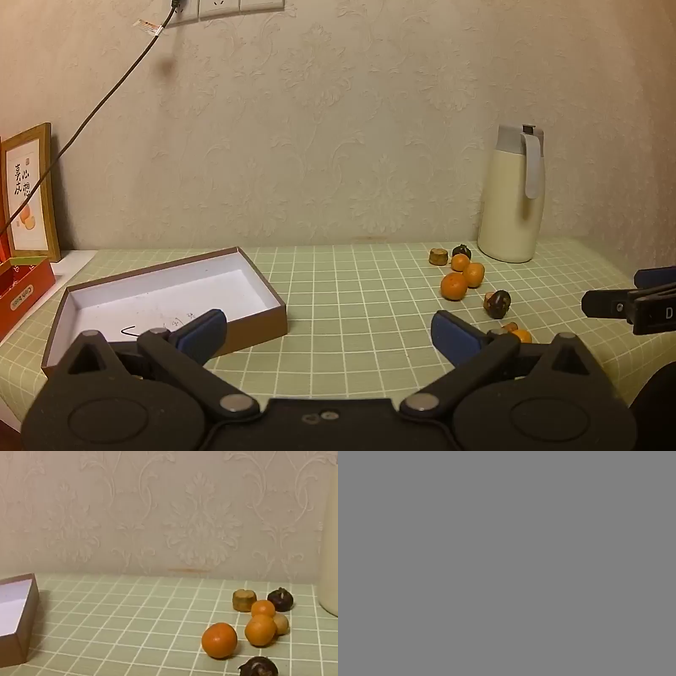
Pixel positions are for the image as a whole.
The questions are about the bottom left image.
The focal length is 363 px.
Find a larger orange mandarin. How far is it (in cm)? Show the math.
Location: (220, 639)
Endpoints: (210, 656), (230, 626)
Size in the image = √((230 − 210)² + (656 − 626)²) = 36 px
Physical size ≈ 4.3 cm
Depth = focal length × physical size / size in the image = 363 × 4.3 / 36 = 43.4 cm
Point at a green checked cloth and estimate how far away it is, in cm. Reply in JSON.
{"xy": [127, 637], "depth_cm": 47.6}
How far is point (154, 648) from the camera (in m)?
0.452
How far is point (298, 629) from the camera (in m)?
0.480
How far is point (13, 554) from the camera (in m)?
0.708
